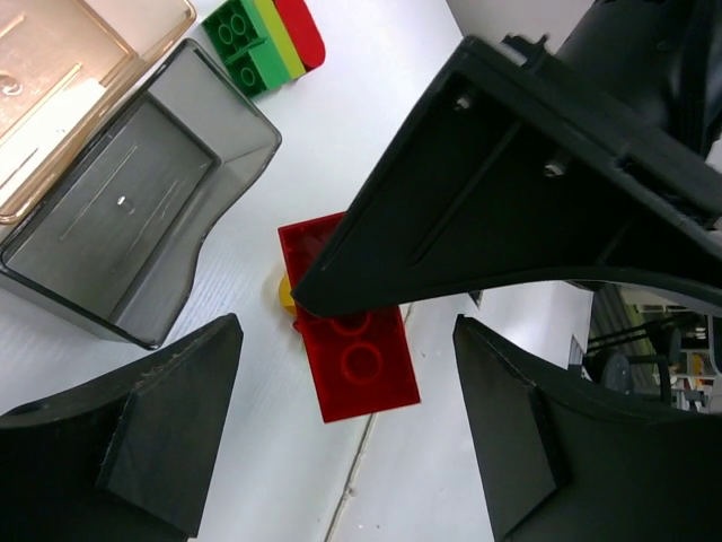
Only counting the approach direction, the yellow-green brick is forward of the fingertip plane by 28.5 cm.
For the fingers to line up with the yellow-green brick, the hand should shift 6.3 cm left.
